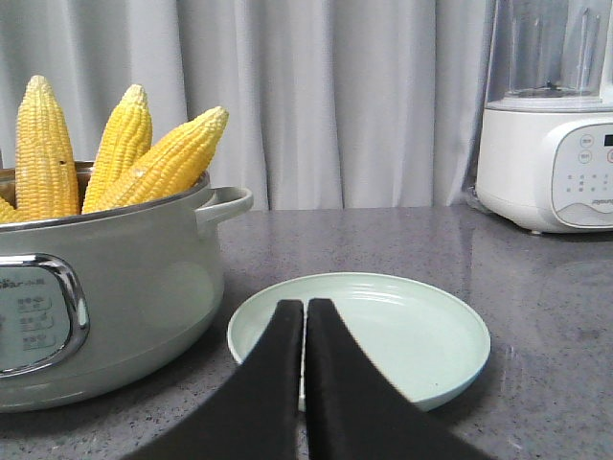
- Check whether the distance from the camera to the white blender located at 551,134 is below 27 cm.
- No.
- Please tell me whether the spot at 485,331 or the spot at 221,82 is farther from the camera.
- The spot at 221,82.
- is the spot at 456,145 more distant from the lens than the green plate located at 402,331
- Yes.
